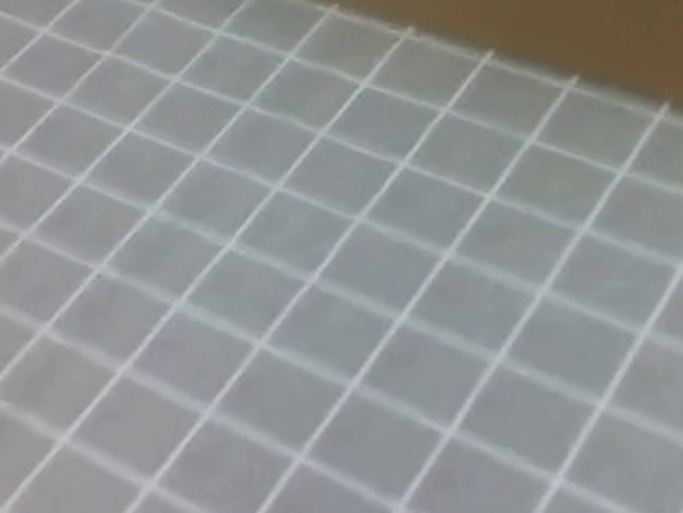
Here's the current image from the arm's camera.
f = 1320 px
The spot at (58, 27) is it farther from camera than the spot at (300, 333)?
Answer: yes
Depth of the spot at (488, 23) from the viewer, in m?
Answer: 0.651 meters
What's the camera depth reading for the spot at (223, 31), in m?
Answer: 0.701 meters
